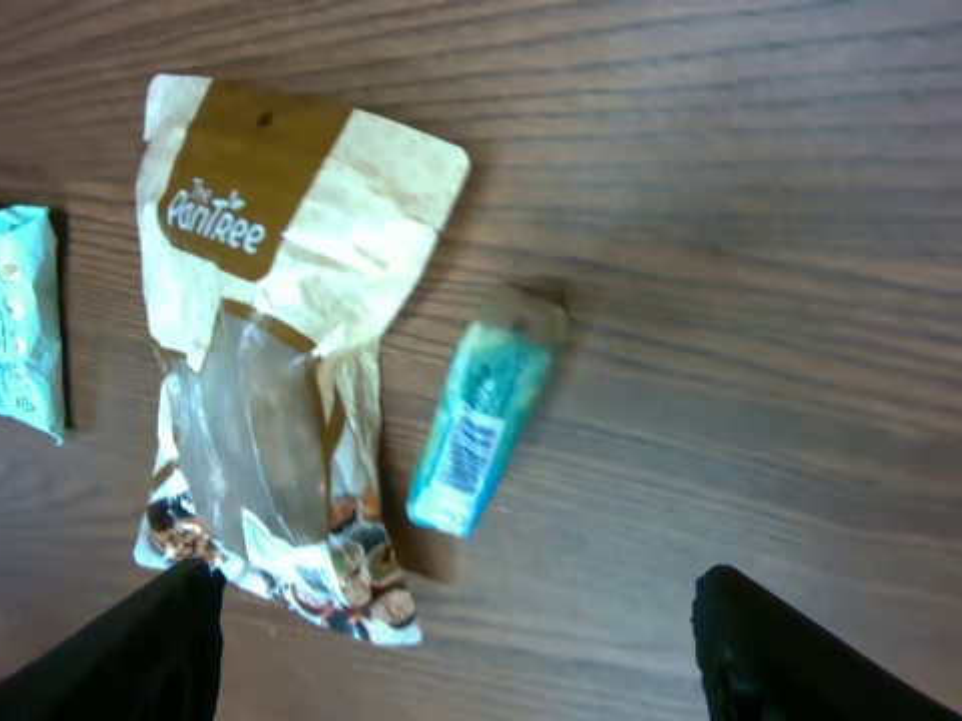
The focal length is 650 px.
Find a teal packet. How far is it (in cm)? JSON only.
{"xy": [502, 367], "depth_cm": 19.4}
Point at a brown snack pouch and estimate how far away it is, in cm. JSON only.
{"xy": [301, 193], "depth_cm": 20.9}
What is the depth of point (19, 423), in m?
0.363
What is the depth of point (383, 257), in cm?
20.8
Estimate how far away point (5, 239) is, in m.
0.287
